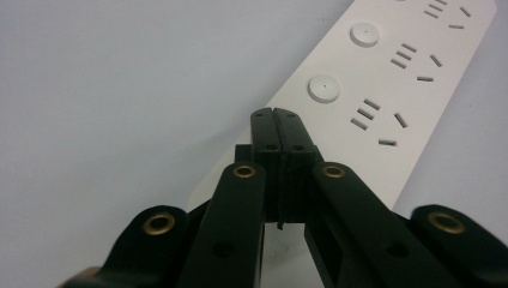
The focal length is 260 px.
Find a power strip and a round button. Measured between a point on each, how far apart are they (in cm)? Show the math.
Power strip: pixel (367, 91), depth ≈ 12.8 cm
Round button: pixel (324, 84), depth ≈ 12.8 cm
Gap across the image ≈ 2.2 cm
Depth gap = 12.8 - 12.8 = 0.0 cm
Distance = √(gap across the image² + depth gap²) = √(2.2² + 0.0²) = 2.2 cm
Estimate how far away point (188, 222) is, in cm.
6.4
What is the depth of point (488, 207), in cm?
13.5
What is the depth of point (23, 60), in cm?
17.7
